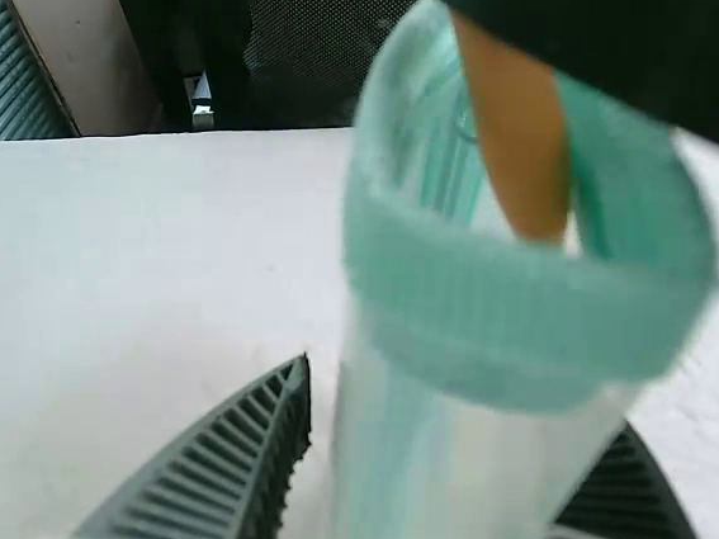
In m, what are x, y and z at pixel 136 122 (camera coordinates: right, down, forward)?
(-0.510, -0.336, 1.294)

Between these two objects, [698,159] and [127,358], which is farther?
[698,159]

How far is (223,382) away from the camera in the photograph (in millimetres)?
295

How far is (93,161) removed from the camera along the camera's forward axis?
0.453 metres

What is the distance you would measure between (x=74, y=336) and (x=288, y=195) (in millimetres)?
173

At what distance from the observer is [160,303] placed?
1.106 feet

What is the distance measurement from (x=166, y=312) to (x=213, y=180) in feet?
0.448

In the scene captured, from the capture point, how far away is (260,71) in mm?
642

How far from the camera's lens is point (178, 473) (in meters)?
0.085

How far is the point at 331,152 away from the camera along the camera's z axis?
1.518 ft

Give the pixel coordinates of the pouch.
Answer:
[496, 334]

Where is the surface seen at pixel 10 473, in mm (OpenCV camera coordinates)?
(-158, 92, 257)

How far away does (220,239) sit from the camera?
38.2cm

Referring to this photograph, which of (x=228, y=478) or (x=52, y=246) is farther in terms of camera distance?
(x=52, y=246)

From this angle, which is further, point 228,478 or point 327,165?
point 327,165

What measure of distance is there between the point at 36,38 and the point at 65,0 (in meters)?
0.134

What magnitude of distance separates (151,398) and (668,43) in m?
0.283

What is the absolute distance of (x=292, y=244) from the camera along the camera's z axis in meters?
0.377
